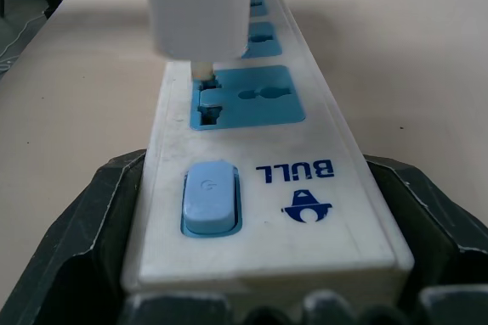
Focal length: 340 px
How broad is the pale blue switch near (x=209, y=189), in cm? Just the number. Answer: 1.0
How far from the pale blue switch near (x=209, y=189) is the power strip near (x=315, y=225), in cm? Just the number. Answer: 2.2
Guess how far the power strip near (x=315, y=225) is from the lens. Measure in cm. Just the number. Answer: 6.5
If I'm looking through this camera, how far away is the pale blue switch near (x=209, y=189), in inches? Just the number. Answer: 2.7
